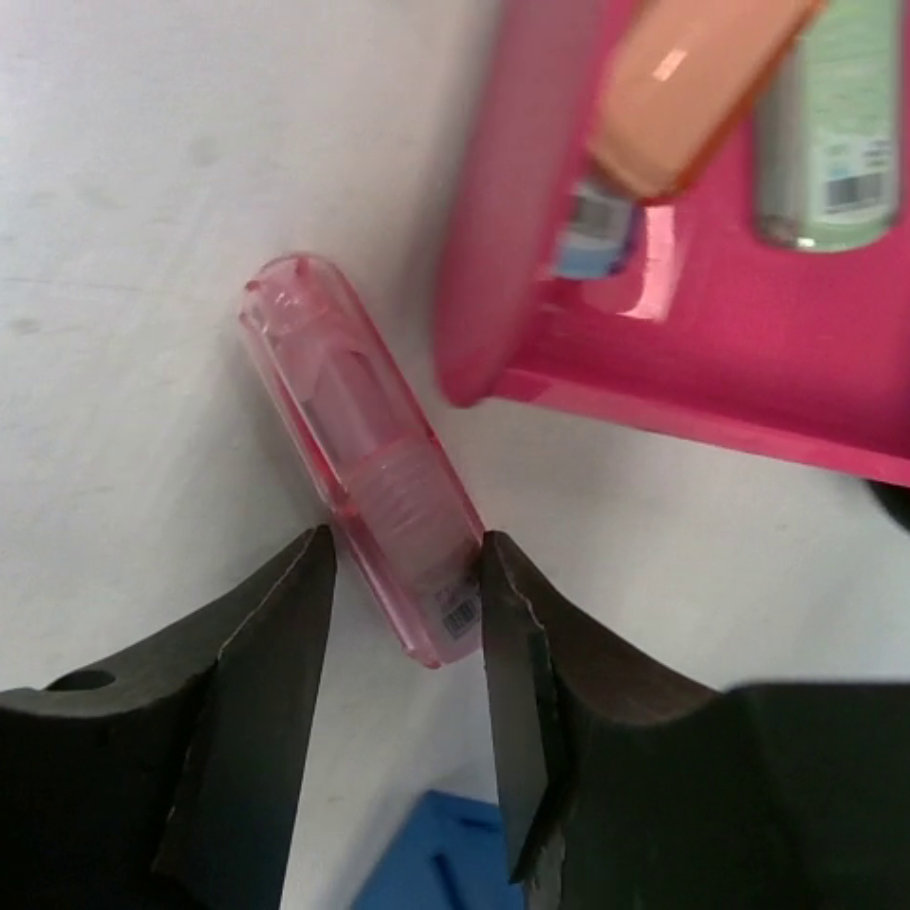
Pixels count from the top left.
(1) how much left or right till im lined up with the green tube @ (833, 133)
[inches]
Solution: Best guess: 3.2 in to the right.
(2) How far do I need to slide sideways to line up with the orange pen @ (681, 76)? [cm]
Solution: Maybe 4.1 cm to the right.
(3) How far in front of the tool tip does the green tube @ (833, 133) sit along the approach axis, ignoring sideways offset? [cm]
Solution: The green tube @ (833, 133) is 5.4 cm ahead.
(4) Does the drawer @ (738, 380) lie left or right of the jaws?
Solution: From what I can see, right.
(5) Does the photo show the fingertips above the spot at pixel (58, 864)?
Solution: Yes.
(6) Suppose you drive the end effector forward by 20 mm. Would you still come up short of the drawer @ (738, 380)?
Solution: yes
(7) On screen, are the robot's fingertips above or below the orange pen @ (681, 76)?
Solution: The robot's fingertips appear below the orange pen @ (681, 76) in the picture.
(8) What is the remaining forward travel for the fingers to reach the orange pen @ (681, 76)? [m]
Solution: 0.027 m.
